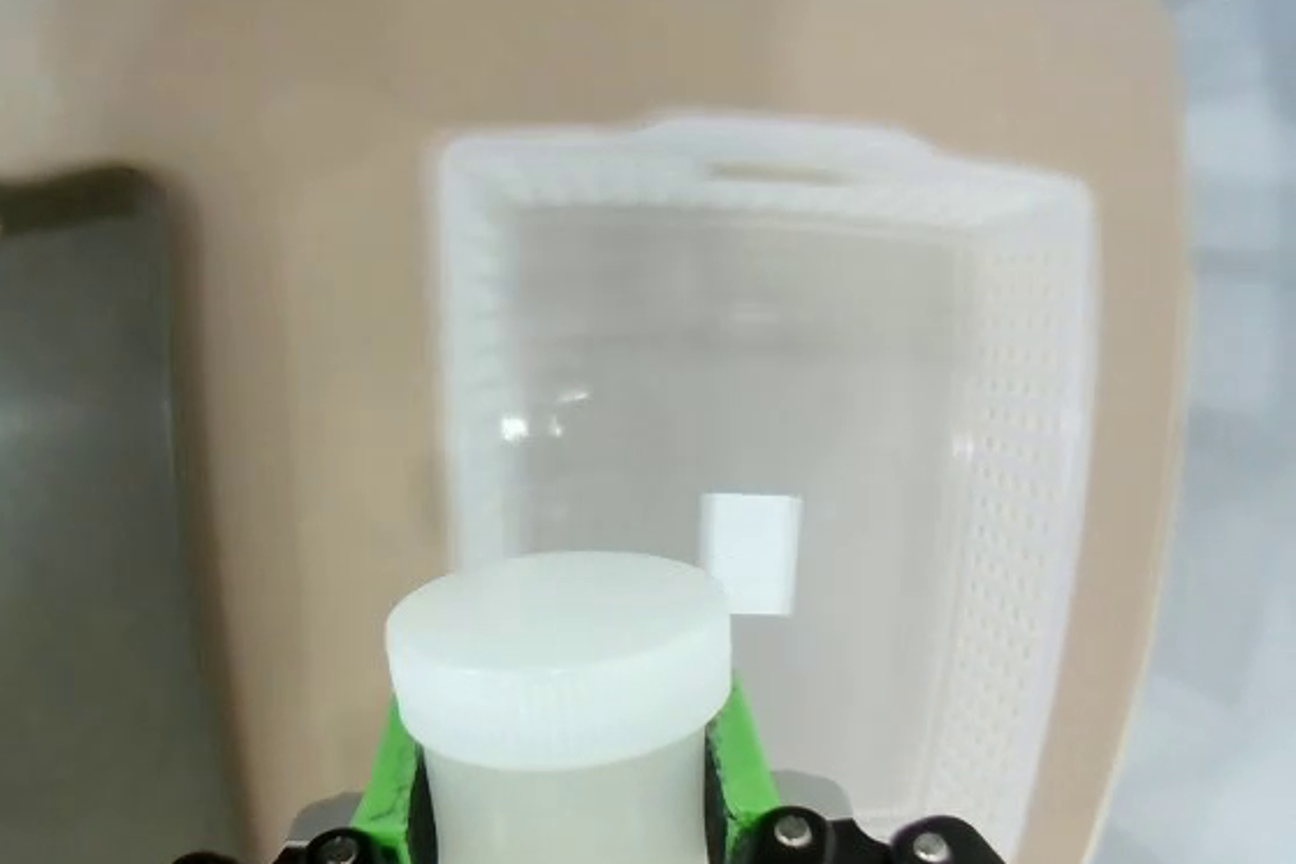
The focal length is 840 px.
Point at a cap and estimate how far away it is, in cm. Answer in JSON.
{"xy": [552, 659], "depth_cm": 11.5}
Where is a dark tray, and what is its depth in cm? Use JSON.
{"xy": [12, 670], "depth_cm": 35.7}
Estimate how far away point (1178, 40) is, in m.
0.27
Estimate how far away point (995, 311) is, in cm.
29.5
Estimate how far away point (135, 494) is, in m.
0.33
